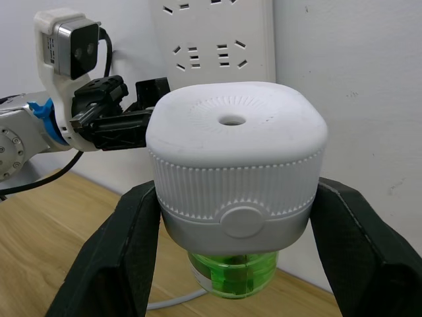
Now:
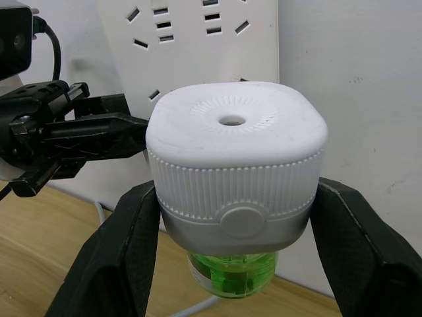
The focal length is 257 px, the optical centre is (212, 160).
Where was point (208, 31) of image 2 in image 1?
[221, 63]
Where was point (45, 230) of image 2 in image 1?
[92, 220]
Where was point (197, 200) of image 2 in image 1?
moved
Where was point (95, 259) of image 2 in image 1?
on the gripper
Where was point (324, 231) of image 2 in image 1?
on the gripper
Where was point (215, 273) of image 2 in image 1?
on the gripper
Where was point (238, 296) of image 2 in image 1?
on the gripper
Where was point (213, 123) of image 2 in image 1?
moved
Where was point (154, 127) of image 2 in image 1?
on the gripper
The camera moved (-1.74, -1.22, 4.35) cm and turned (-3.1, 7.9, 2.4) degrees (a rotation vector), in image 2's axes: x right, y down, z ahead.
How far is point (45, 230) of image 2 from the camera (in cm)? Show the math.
Same point in image 1: (92, 220)
Lens distortion: small
Without the rotation = (92, 220) rotated by (3.1, -7.9, -2.4) degrees = (50, 216)
Parallax in y = 216 - 230 = -14 px
Pixels from centre = 216 - 160 = 56 px
Depth = (focal length · move down - pixels from centre · move ahead) / parallax = (257 · (-1.22) - 56 · 4.35) / (-14) = (-313.54 - 243.6) / (-14) = -557.14 / (-14) = 39.8 cm
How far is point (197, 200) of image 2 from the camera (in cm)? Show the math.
Same point in image 1: it moved, so can't triangulate
Estimated depth ≈ 7.5 cm
